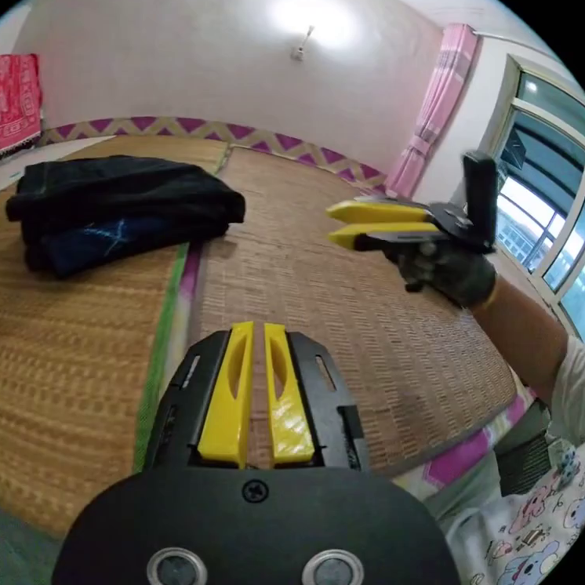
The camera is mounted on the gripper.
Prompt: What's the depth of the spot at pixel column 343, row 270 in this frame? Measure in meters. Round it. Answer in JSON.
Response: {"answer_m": 0.48}

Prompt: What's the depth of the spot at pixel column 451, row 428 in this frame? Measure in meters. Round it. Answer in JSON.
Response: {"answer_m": 0.27}

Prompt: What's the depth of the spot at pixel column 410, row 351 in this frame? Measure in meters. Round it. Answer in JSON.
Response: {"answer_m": 0.37}

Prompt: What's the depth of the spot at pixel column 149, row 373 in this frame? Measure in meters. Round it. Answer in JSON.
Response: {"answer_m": 0.18}

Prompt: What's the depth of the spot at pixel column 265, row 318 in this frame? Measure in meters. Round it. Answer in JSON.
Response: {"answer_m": 0.30}

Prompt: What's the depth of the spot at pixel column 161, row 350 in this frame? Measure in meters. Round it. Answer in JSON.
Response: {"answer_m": 0.21}

